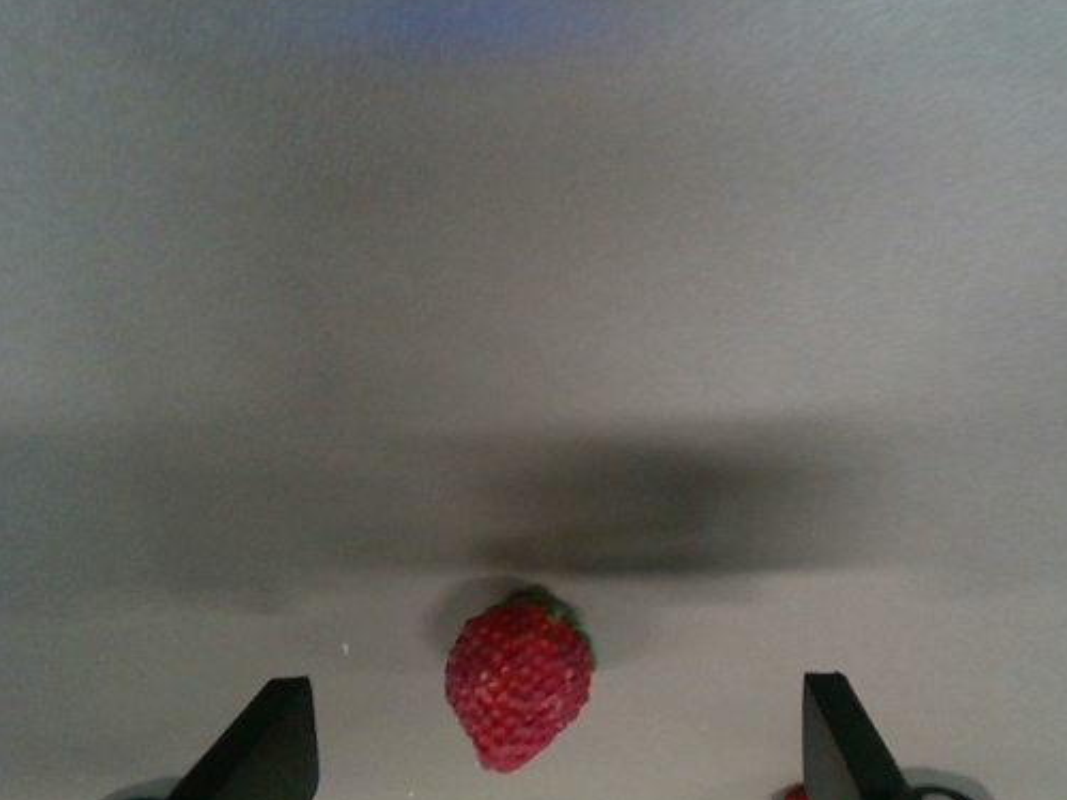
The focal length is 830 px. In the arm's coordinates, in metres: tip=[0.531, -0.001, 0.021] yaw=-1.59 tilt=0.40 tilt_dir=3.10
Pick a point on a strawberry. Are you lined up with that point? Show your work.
Strawberry: pixel (520, 662)
Where the gripper would land: (563, 640)
Gap right in the image ≈ -0.009 m
Gap up in the image ≈ -0.001 m
Image right, in the arm's axes = (cos(yaw), sin(yaw)) = (cos(-1.59), sin(-1.59)) = (-0.019, -1.000)
Image up, in the arm's axes = (-sin(yaw), cos(yaw)) = (1.000, -0.019)
Move = gap right × image right + gap up × image up = -0.009 × (-0.019, -1.000) + (-0.001) × (1.000, -0.019) = (-0.001, 0.009) m
Goal = tip + move = (0.531, -0.001) + (-0.001, 0.009) = (0.530, 0.008) m
Distance to move = √((-0.001)² + 0.009²) = 0.009 m
Lined up (within 0.02 m)? 0.009 < 0.02, so yes
